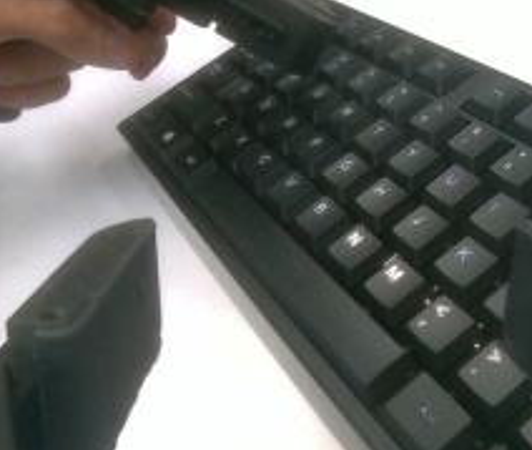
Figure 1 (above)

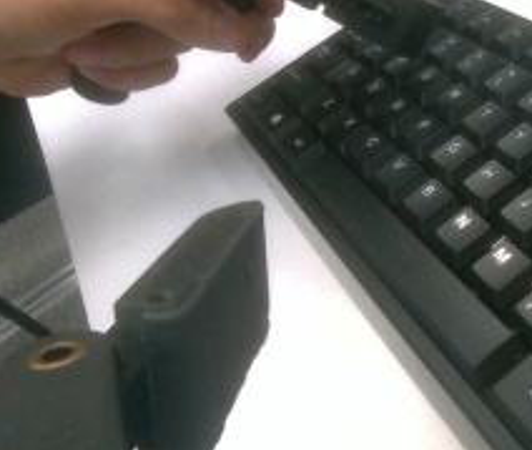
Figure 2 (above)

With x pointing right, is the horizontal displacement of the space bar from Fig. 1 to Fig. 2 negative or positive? positive
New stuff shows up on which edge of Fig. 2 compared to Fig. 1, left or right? left
